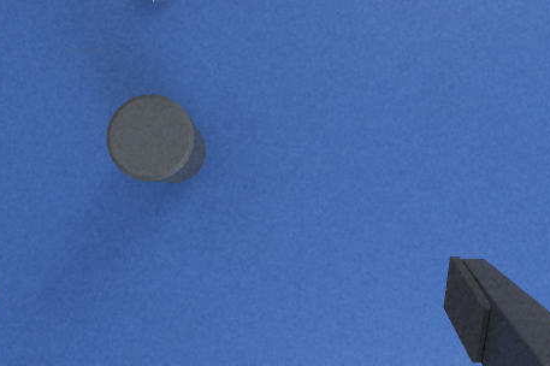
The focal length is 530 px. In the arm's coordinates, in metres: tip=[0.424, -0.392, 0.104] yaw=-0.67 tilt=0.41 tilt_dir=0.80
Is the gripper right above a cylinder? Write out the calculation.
Cylinder: pixel (155, 140)
Where the gripper would land: (228, 234)
Gap right in the picture: about -0.022 m
Gap up in the picture: about 0.035 m
Picture right, in the arm's axes = (cos(yaw), sin(yaw)) = (cos(-0.67), sin(-0.67)) = (0.784, -0.621)
Picture up, in the arm's axes = (-sin(yaw), cos(yaw)) = (0.621, 0.784)
Move = gap right * picture right + gap up * picture up = -0.022 * (0.784, -0.621) + 0.035 * (0.621, 0.784) = (0.004, 0.041) m
Goal = tip + move = (0.424, -0.392) + (0.004, 0.041) = (0.428, -0.351) m
Distance to move = sqrt(0.004^2 + 0.041^2) = 0.041 m
Lined up (within 0.02 m)? 0.041 >= 0.02, so no
